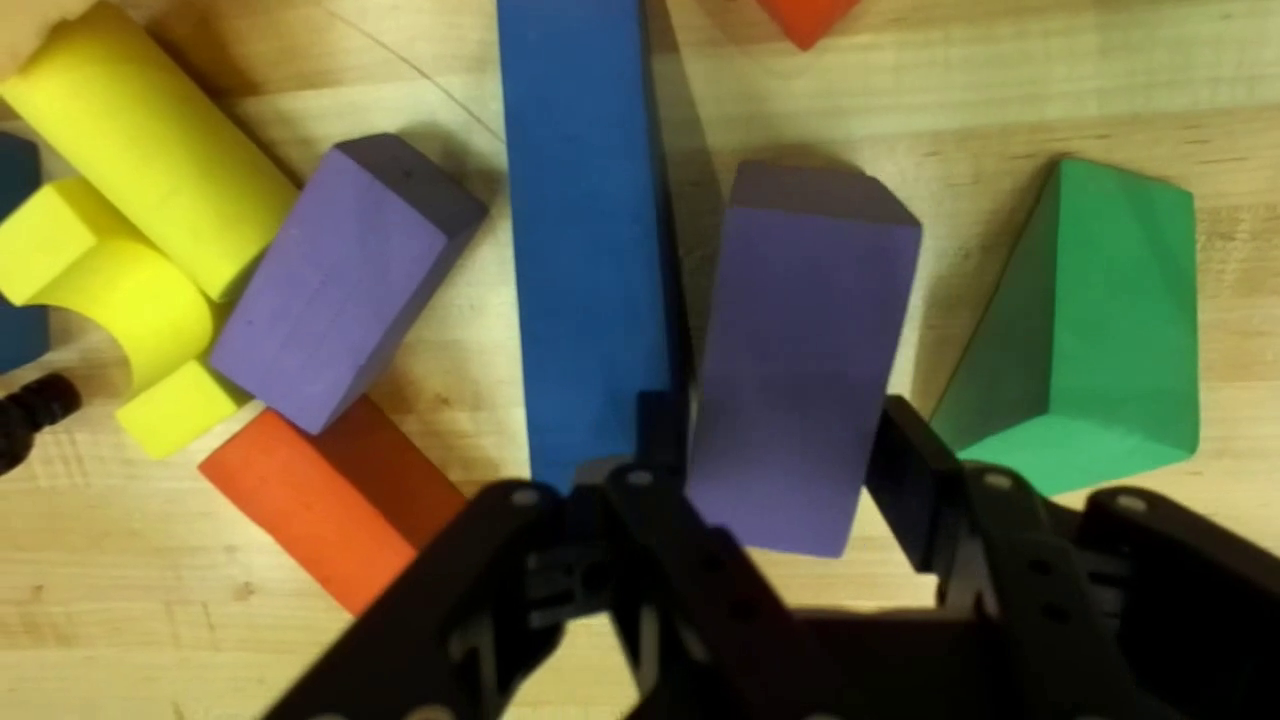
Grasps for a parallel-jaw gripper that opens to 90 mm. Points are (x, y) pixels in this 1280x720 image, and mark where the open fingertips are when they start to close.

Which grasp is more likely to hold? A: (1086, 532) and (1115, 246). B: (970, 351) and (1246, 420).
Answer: B

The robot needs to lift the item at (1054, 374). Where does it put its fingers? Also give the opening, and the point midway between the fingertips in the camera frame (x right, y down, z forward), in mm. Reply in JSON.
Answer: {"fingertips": [[982, 370], [1214, 437]], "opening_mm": 59, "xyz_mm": [111, 11, 178]}

